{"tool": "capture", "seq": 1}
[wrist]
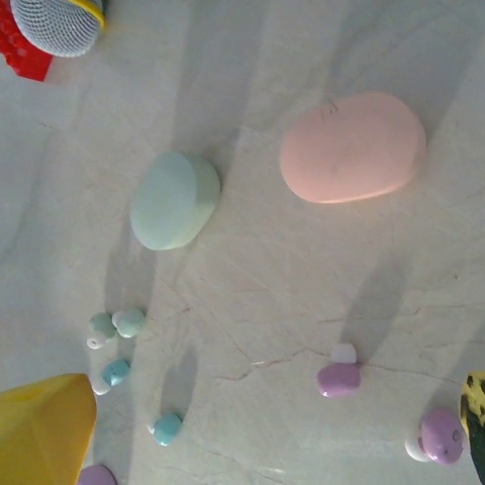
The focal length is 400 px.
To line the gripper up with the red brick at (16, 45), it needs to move 19 centimetres to the left.
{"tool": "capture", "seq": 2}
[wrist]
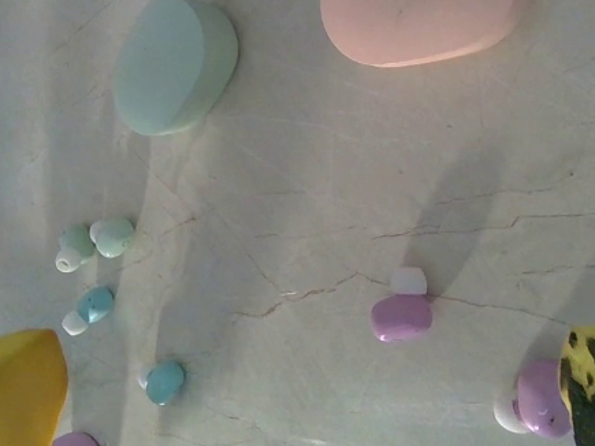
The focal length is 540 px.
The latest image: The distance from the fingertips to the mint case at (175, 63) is 14 centimetres.
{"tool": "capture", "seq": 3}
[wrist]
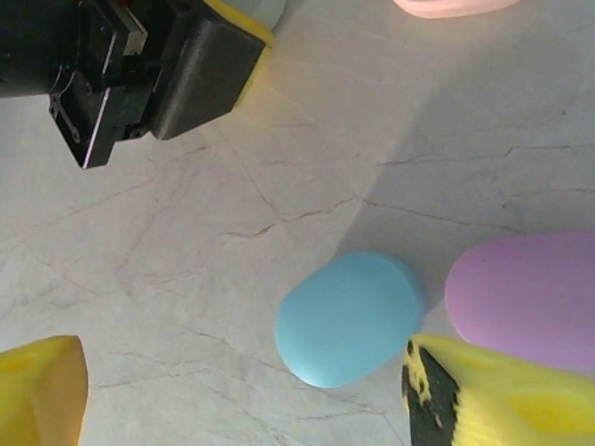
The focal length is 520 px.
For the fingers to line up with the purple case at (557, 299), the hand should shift 10 centimetres to the right.
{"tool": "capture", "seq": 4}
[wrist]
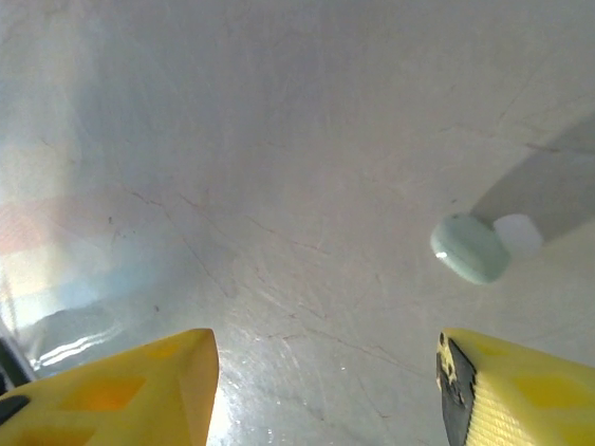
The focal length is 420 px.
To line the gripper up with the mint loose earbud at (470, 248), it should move 4 centimetres to the right and 0 centimetres up.
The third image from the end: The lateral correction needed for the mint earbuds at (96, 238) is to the left.
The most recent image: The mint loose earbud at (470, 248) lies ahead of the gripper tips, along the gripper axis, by 4 centimetres.
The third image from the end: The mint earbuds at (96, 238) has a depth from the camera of 26 centimetres.
